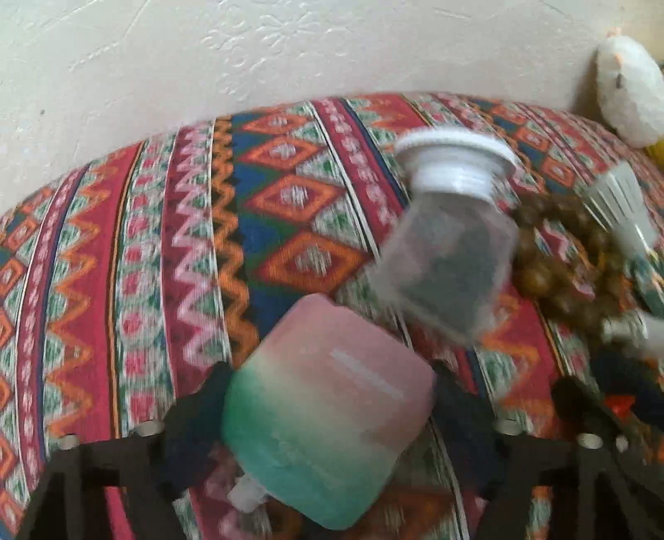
Between the point at <332, 428> and the patterned cloth at <166, 249>, how far is it? Tell me briefly. Just about 14.9 cm.
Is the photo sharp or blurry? Somewhat blurry.
Report the depth value at the point at <332, 428>. Tell me briefly. Depth: 7.9 cm.
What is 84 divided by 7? 12
Which is farther out, the patterned cloth at <166, 249> or the spot at pixel <315, 432>? Tell me briefly. That would be the patterned cloth at <166, 249>.
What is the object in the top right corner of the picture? It is a white, rounded object whose exact identity is unclear.
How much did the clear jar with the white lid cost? Can't tell from the photo.
the spot at pixel <245, 409> or the spot at pixel <263, 310> nearer to camera
Tell me briefly. The spot at pixel <245, 409> sits closer.
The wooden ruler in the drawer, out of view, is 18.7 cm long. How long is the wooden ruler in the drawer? The wooden ruler is 18.7 cm long.
